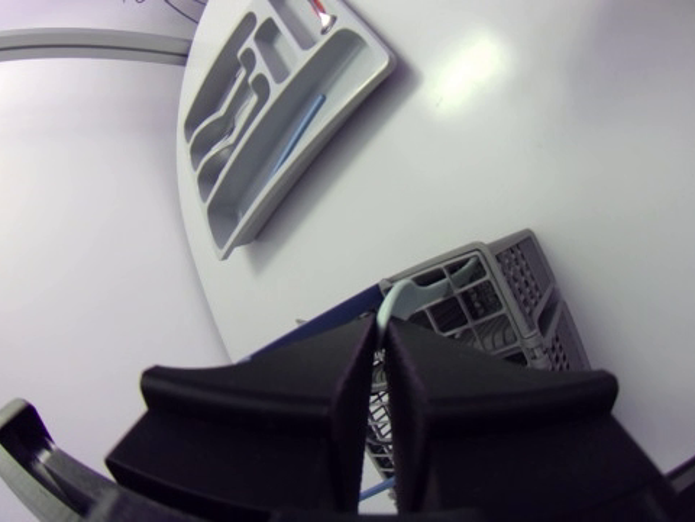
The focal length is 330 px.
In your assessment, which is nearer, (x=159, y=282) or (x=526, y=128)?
(x=526, y=128)

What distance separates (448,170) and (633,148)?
0.519 ft

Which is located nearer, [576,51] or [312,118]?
[576,51]

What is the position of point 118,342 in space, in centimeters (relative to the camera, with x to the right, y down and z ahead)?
(-45.6, 16.8, 52.0)

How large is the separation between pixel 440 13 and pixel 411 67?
63 mm

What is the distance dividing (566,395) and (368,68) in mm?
339

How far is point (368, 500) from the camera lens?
434 mm

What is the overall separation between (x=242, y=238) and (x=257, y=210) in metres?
0.082

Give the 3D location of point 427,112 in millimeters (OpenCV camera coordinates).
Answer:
(70, -132, 265)

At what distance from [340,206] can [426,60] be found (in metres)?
0.178

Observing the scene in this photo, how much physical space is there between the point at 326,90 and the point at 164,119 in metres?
0.731

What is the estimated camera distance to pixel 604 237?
0.185 metres

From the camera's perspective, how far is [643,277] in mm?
167

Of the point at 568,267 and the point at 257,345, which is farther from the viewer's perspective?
the point at 257,345

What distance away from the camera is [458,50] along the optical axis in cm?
23.2

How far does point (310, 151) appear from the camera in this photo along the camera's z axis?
0.320 metres

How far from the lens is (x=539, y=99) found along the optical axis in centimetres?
19.8

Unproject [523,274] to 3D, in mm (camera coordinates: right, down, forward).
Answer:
(93, 9, 157)

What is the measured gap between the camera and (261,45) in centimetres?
35.9

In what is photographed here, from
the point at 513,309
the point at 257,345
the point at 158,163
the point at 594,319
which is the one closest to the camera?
the point at 513,309

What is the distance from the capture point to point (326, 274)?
0.390 meters

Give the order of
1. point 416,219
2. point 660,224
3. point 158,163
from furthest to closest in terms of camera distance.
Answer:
point 158,163, point 416,219, point 660,224

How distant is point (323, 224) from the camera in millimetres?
378
